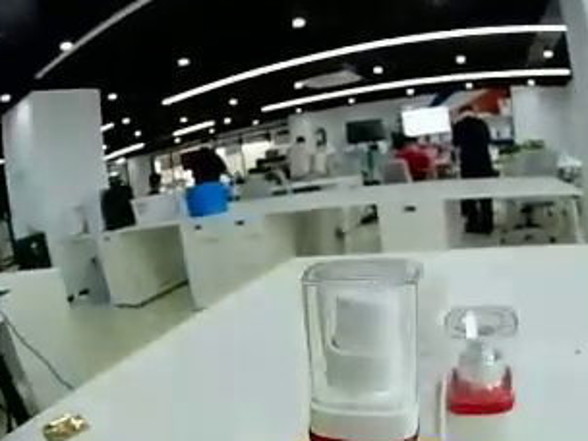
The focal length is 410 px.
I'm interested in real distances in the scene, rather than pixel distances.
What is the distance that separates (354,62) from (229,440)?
5.794 m

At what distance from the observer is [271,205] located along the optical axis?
3112 millimetres

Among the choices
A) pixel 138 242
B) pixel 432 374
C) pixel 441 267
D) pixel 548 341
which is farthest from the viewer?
pixel 138 242

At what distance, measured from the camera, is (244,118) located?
573.0 centimetres

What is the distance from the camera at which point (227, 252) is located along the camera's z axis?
9.686 ft

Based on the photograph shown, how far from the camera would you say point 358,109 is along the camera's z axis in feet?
18.443

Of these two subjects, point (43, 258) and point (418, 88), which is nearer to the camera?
point (43, 258)

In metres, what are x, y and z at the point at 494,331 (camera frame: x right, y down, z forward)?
(0.097, 0.053, 0.176)

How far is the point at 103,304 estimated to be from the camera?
3934 millimetres

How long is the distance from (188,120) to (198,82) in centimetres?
58.4

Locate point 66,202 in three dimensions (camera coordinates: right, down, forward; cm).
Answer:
(-265.3, -28.3, 423.2)

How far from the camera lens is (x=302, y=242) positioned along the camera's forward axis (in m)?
3.246

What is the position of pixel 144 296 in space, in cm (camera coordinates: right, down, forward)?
(-146.3, 69.1, 371.9)

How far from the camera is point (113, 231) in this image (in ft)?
11.677

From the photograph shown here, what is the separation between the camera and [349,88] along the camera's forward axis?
217.38 inches

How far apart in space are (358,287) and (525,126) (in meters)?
6.016

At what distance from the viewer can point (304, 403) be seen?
0.420 m

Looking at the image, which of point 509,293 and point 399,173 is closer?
point 509,293

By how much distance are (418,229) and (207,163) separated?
3.008m

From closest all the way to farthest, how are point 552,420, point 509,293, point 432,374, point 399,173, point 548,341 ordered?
point 432,374
point 552,420
point 548,341
point 509,293
point 399,173

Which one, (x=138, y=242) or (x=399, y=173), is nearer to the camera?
(x=138, y=242)

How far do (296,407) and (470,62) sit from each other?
5850 millimetres

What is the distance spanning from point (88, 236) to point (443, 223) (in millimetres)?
3335
